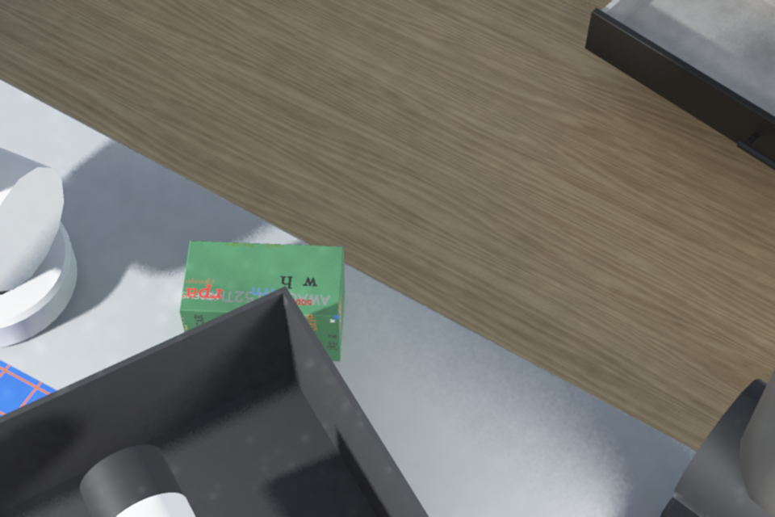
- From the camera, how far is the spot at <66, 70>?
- 212.3 centimeters
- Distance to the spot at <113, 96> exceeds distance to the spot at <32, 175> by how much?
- 110.1 centimeters
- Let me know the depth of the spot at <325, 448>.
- 102.8 centimeters
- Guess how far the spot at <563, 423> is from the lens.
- 104.5 centimeters
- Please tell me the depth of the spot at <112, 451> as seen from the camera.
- 101.5 centimeters
